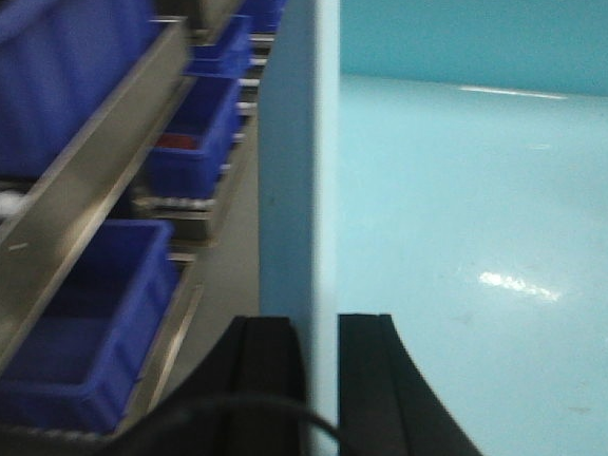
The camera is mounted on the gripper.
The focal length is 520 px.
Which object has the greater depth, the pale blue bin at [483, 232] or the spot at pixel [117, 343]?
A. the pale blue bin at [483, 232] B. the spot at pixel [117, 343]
B
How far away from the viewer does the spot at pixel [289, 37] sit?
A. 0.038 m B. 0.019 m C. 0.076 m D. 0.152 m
D
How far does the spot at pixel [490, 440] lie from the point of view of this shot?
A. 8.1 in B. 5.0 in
A
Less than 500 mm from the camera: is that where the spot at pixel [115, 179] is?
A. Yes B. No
B
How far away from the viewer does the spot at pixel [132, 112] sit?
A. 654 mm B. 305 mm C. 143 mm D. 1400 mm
A
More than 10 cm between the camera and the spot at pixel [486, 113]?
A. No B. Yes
B
